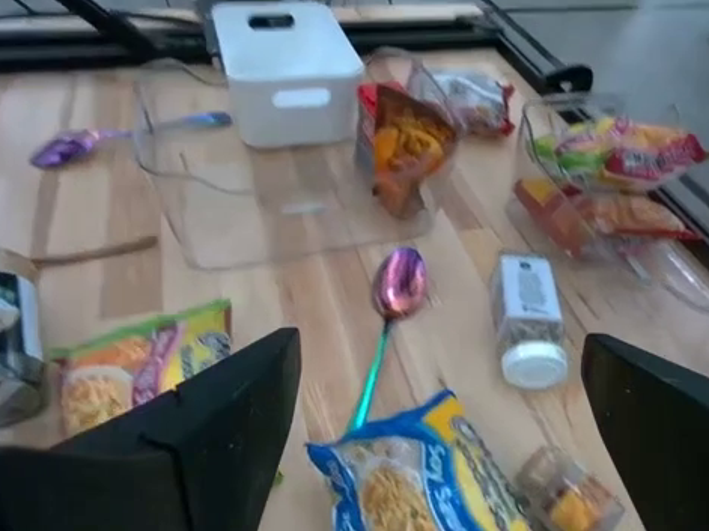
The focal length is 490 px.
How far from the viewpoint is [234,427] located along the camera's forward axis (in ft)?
0.244

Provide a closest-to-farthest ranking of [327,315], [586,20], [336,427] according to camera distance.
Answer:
[336,427] < [327,315] < [586,20]

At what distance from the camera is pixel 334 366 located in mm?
364

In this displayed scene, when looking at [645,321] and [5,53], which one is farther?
[5,53]

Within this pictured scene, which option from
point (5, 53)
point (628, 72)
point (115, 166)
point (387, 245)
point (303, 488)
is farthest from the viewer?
point (628, 72)

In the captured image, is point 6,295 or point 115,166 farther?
point 115,166

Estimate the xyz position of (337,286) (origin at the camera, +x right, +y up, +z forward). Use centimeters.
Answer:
(-1.3, -1.8, 41.6)

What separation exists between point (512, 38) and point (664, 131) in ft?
1.376

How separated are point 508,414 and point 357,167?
0.988ft

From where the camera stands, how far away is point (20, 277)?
356 millimetres

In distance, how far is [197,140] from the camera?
0.551 metres

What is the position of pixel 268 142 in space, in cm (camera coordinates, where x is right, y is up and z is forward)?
(-9.1, 13.3, 53.7)

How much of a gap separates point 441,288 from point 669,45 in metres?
3.682

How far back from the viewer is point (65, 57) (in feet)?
2.087

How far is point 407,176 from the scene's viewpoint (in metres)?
0.406

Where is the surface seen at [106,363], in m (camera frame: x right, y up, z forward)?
(-0.156, -0.062, 0.324)

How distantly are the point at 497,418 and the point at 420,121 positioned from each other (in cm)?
24.3

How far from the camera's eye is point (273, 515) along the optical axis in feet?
0.965

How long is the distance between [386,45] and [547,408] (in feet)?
1.889

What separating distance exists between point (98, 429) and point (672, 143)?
1.517 feet

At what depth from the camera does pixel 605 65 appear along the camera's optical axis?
9.264 feet

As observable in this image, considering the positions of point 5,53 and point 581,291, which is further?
point 5,53

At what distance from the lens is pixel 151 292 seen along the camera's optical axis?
16.05 inches
